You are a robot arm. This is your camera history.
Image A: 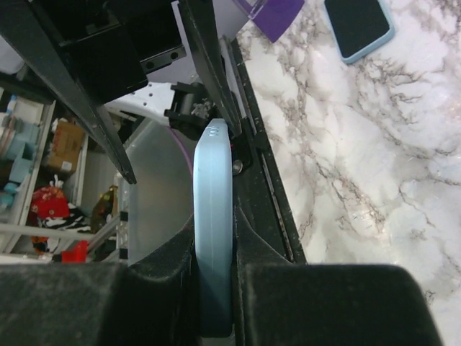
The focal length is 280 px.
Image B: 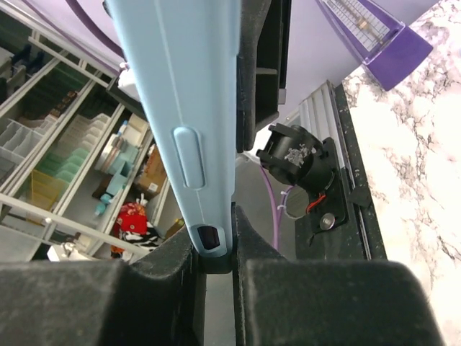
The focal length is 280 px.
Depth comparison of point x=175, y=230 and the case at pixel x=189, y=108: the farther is point x=175, y=230.
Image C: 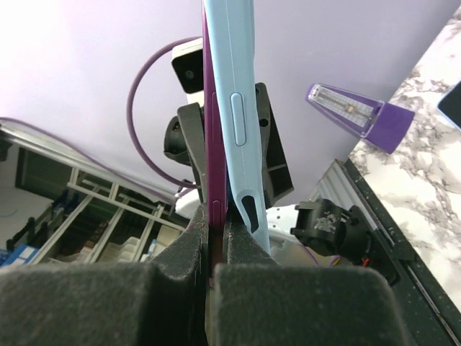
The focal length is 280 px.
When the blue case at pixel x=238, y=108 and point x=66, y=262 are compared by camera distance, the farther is point x=66, y=262.
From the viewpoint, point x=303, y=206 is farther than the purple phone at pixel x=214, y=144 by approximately 41.8 centimeters.
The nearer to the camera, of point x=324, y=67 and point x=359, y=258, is point x=359, y=258.
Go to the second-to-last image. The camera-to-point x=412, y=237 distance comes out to 35.0 centimeters.
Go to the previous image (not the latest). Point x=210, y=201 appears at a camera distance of 7.9 centimeters.
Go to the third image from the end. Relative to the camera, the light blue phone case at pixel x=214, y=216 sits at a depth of 8.4 centimeters.
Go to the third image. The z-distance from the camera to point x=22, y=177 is 260.0 centimeters.
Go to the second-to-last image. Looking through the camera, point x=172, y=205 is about 253.2 centimeters away.
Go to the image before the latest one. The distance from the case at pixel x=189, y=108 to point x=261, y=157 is 39.3 centimeters.
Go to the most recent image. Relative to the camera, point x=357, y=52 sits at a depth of 63.1 centimeters.
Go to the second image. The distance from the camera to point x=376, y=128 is 48.3 centimeters.
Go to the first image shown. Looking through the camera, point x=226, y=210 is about 8.4 centimeters away.
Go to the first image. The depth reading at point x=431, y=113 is 32.1 centimeters.
